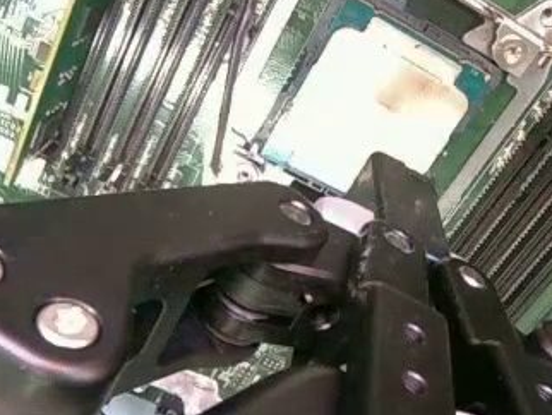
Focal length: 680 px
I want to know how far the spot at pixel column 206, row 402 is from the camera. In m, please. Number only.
0.261
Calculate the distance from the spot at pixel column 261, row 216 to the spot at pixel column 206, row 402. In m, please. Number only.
0.168
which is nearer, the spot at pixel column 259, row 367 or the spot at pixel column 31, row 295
spot at pixel column 31, row 295
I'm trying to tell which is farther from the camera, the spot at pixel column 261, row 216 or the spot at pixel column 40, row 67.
spot at pixel column 40, row 67
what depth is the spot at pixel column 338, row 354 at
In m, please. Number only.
0.096
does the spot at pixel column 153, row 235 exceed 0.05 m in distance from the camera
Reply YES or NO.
YES.
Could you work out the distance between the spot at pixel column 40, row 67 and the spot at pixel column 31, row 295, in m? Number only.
0.144
